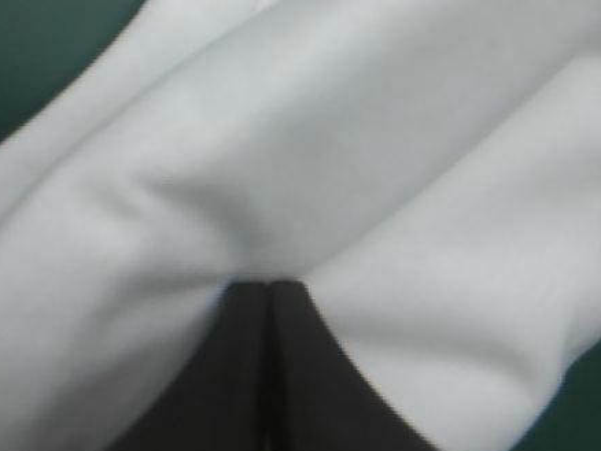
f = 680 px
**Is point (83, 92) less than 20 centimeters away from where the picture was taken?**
Yes

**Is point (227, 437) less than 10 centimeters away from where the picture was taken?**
Yes

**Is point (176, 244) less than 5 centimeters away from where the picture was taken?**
No

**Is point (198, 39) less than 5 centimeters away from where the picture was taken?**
No

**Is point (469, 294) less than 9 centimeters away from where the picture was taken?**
No

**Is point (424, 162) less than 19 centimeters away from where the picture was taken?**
Yes

